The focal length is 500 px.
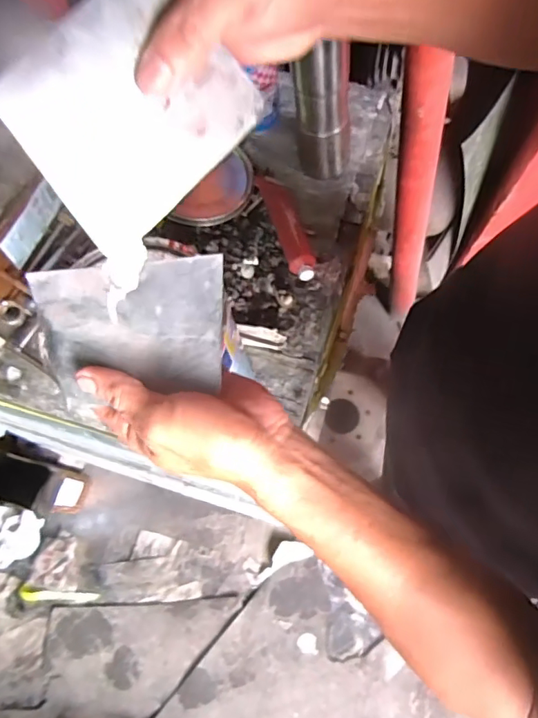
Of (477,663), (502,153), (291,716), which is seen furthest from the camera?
(291,716)

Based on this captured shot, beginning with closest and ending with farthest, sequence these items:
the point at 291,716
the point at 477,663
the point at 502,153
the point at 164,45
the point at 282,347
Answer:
the point at 164,45, the point at 477,663, the point at 282,347, the point at 502,153, the point at 291,716

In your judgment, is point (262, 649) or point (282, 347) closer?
point (282, 347)

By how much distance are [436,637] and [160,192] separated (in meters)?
0.311

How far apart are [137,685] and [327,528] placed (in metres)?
1.168

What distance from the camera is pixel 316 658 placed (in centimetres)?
119.4

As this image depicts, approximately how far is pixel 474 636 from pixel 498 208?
3.347 feet

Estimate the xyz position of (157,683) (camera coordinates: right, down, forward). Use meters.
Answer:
(-0.269, 0.788, 1.192)

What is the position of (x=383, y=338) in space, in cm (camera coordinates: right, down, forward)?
(34.1, -5.9, 147.9)

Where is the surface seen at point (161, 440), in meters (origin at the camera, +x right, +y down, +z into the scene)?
(-0.064, 0.049, 0.299)

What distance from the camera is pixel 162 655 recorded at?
3.962 ft

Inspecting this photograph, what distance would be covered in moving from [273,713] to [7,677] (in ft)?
2.131

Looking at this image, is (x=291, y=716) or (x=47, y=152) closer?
(x=47, y=152)

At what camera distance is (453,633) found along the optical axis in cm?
30.1

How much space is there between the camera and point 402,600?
0.308 meters

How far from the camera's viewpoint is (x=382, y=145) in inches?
28.89

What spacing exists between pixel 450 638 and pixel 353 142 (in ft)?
2.103

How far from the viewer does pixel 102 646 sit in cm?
120.7

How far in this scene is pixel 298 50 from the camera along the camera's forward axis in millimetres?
295

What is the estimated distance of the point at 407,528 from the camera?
325mm

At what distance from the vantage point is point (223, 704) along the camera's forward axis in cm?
116.2

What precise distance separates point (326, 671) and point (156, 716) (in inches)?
16.45

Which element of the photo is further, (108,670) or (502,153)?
(108,670)
